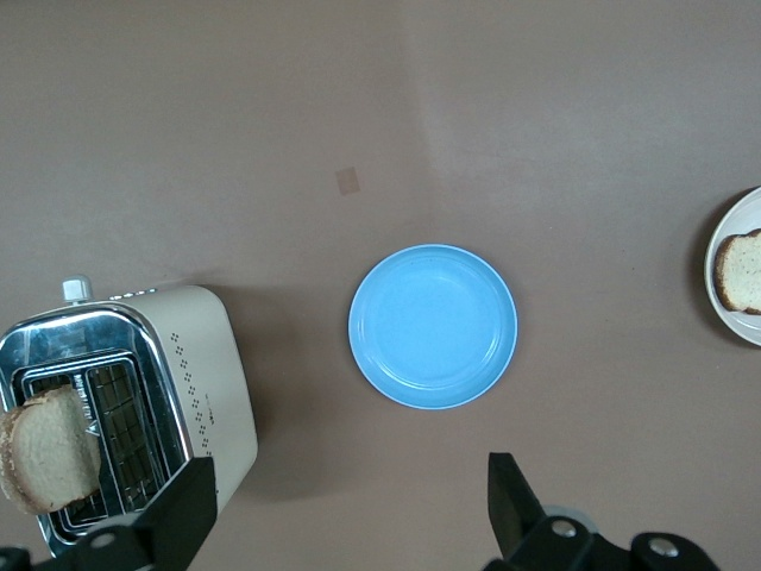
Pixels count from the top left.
Query: Is the toaster to the right of the blue plate at x=432, y=315 or to the left of it, in the image?
Result: left
Query: As the image shows it, is the blue plate at x=432, y=315 left or right of the toast slice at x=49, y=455?
Result: right
Query: Regarding the picture, is the toast slice down or up from the blue plate at x=432, y=315?
Result: down
Query: Within the camera frame, is the toast slice situated up or down from the toaster?
Result: down
